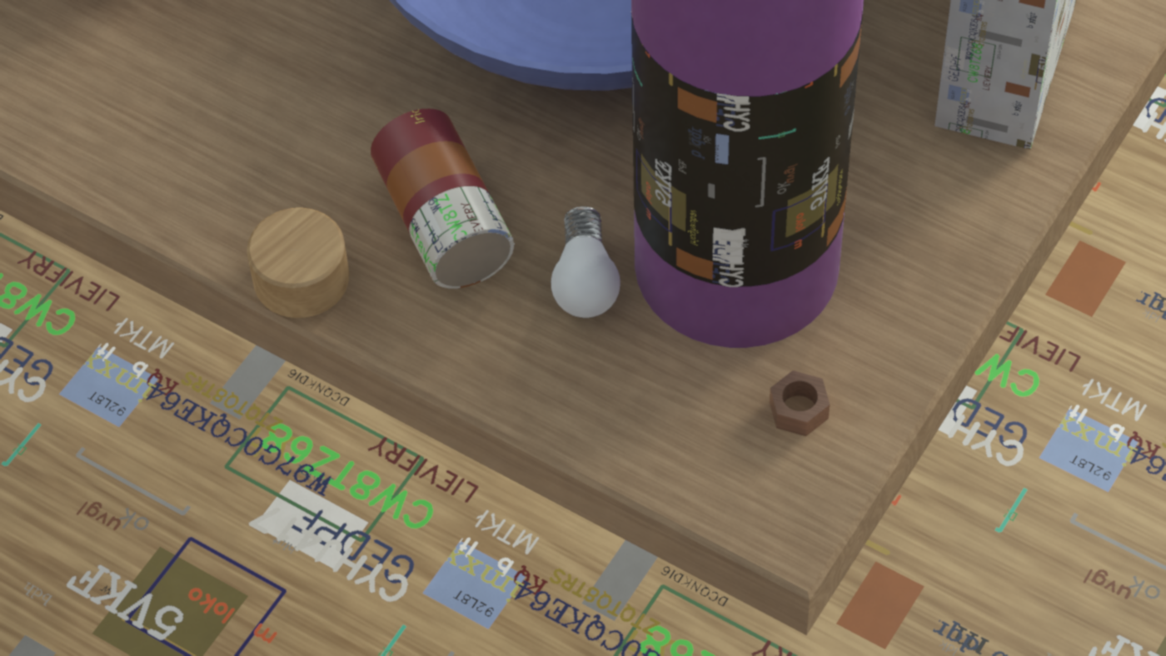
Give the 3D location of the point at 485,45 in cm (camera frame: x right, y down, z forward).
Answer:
(-3.8, -10.9, 113.8)

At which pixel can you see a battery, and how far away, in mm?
(441, 198), 1076 mm

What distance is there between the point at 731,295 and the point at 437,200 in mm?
115

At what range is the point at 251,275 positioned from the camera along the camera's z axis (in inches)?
42.71

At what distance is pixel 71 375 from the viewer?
1825 mm

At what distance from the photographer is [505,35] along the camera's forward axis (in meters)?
1.150

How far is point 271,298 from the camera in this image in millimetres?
1081

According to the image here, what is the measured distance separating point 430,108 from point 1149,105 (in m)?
0.925

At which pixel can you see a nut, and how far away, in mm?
[804, 389], 1060 mm

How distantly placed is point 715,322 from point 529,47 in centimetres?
15.1

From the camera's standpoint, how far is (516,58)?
1089 mm

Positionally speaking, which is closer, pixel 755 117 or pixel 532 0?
pixel 755 117

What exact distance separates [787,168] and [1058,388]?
0.850m

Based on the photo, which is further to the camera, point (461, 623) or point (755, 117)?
point (461, 623)

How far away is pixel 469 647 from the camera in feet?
5.632

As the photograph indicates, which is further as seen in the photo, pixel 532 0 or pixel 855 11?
pixel 532 0

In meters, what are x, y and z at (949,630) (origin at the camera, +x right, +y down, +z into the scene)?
(0.213, 0.176, 1.716)

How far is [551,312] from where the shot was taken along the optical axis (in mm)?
1087

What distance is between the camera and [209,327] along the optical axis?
1842 millimetres
